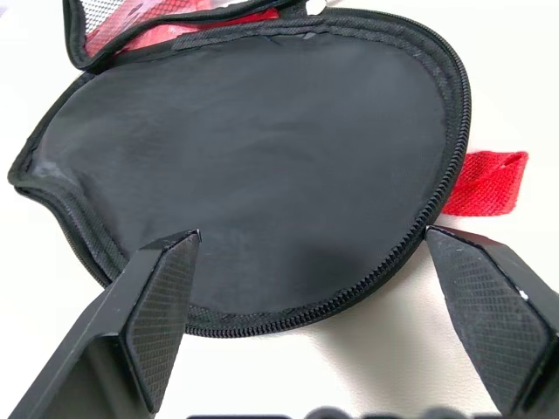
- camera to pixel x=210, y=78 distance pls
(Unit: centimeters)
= 20.4
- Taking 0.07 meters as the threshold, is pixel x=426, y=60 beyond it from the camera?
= yes
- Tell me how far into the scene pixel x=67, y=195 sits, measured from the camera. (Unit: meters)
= 0.194
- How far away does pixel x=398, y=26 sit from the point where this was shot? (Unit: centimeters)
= 16.4
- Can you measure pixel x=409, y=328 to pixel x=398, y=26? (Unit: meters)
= 0.137
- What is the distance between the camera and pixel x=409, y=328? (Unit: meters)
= 0.118
